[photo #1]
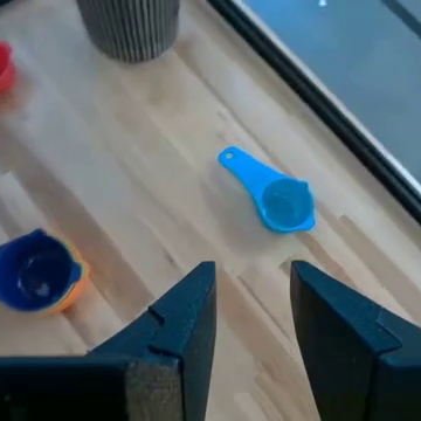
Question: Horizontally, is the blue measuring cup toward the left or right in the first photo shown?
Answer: Right.

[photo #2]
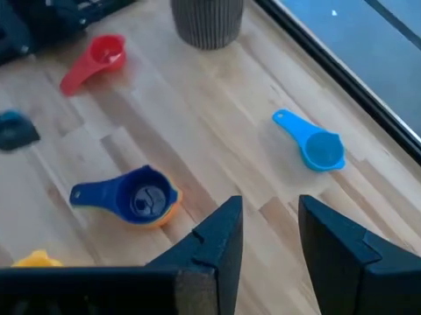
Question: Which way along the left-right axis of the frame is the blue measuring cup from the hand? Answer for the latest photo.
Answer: Left.

